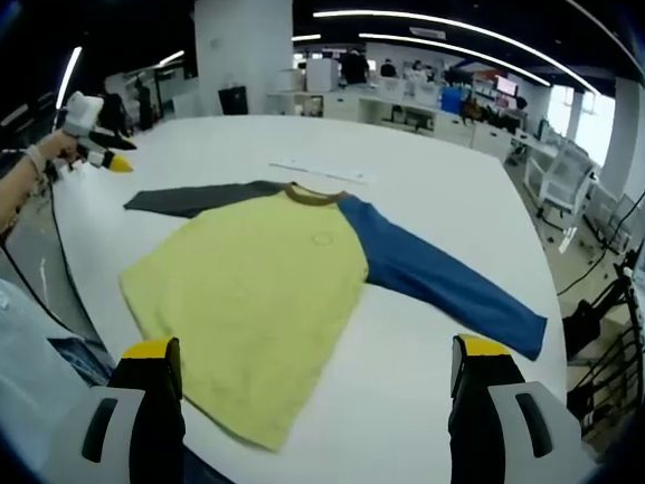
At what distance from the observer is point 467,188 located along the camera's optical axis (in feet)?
1.78

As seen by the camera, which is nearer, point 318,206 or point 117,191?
point 318,206

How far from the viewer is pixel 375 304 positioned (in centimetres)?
28.6

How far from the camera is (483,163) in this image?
71.7cm

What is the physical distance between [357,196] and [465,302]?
30.4cm

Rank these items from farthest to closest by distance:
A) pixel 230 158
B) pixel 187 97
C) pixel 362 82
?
1. pixel 362 82
2. pixel 187 97
3. pixel 230 158

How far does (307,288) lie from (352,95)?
92.25 inches

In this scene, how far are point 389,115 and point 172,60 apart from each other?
16.154 feet

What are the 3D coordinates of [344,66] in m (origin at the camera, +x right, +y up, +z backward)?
(0.428, 3.137, -3.376)

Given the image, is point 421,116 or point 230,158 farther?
point 421,116

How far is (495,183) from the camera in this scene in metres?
0.58

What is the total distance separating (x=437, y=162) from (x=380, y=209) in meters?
0.39

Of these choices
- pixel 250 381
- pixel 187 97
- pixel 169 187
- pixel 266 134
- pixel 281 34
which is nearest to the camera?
pixel 250 381

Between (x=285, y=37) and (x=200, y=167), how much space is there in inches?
129.68

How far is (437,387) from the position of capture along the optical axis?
0.20m

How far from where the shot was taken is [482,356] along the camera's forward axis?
73 mm

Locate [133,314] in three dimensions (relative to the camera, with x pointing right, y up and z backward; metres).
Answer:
(-0.270, -0.107, -0.248)

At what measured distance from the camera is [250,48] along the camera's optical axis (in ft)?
6.90

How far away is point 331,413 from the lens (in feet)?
0.61

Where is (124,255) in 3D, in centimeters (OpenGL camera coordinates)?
(-37.8, -2.9, -33.6)

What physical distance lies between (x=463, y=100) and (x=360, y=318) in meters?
2.40

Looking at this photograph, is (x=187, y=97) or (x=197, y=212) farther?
(x=187, y=97)

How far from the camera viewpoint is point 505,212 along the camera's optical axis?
0.46m
